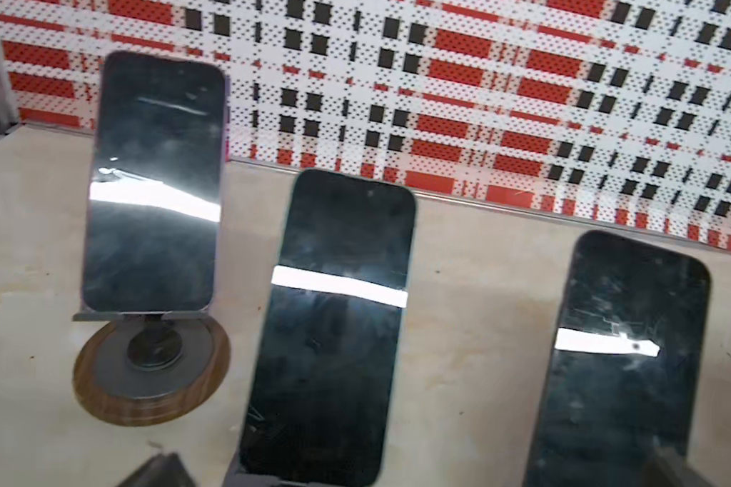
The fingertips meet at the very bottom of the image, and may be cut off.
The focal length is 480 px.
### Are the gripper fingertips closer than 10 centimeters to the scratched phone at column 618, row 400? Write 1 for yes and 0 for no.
0

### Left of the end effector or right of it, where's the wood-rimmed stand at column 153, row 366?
left

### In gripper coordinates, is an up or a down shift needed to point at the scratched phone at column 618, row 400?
down

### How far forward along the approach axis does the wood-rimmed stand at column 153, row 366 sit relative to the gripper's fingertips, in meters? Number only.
0.178

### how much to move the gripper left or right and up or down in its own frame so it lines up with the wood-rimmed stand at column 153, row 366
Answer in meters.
left 0.165, down 0.140

